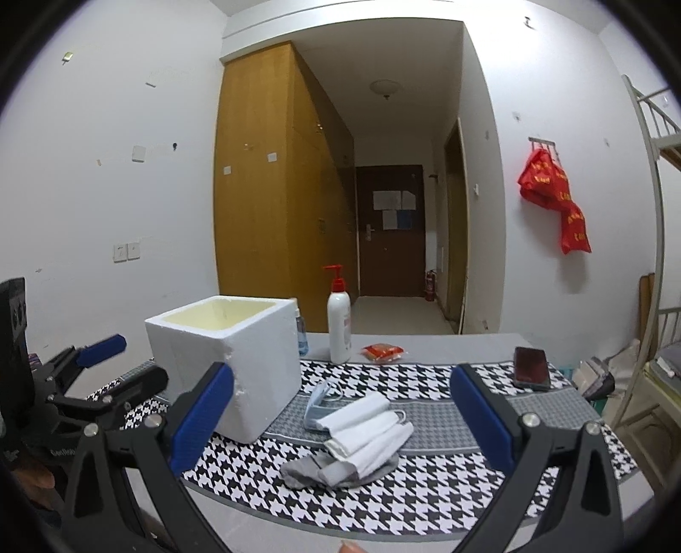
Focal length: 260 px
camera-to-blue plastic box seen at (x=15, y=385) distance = Can't see any blue plastic box.
estimated depth of the spot at (x=159, y=267) = 47.5 inches.
the spot at (x=276, y=306) depth (from camera) = 14.8 inches.
red packet position in the image = (x=381, y=352)
the dark phone camera distance = 15.6 inches.
white foam box position in the image = (x=257, y=369)
distance from the spot at (x=413, y=78) to the folded white cloth seen at (x=367, y=431) = 110.6 inches.
